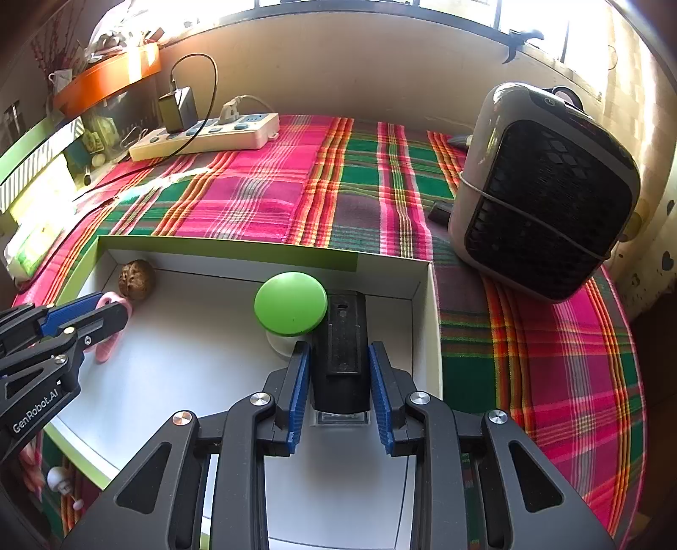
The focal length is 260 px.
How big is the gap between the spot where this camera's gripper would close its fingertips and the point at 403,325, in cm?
4.0

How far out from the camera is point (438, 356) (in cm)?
9.6

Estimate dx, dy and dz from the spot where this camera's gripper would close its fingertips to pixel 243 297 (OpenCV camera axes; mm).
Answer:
(-58, -28, 21)

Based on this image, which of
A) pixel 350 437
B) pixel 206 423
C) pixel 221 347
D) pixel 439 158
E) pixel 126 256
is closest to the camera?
pixel 206 423

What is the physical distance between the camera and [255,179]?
0.23 metres

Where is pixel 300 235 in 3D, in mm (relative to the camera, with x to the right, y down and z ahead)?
(-26, -35, 185)

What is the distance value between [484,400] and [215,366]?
148 millimetres

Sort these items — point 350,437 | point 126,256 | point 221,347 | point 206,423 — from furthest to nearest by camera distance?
point 126,256, point 221,347, point 350,437, point 206,423

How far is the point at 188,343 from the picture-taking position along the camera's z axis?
131mm

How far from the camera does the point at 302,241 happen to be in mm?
181

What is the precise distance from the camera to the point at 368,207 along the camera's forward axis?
0.667 ft

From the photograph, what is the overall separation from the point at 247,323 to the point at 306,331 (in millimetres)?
50

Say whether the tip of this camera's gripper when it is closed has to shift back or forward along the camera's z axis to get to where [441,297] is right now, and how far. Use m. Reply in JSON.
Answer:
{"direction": "forward", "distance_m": 0.027}

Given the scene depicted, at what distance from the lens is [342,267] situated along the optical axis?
13.4 centimetres

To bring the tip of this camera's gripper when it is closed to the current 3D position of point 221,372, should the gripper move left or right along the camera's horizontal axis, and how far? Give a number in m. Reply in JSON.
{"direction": "left", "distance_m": 0.062}

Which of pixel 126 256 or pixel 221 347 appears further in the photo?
pixel 126 256

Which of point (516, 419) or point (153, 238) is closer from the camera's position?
point (516, 419)

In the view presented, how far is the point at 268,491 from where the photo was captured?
90mm

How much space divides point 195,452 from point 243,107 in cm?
54.5

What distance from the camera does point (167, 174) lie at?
253 mm

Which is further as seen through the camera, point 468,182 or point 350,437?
point 468,182

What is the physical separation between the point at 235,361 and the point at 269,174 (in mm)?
186

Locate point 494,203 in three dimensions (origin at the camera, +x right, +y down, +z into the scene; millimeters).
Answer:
(89, -45, 123)

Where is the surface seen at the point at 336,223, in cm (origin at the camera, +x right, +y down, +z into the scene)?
(0.0, -4.6, 19.4)

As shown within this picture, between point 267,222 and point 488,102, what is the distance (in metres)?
0.17

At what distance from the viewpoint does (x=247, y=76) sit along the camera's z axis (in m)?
0.35

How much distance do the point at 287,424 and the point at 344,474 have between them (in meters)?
0.06
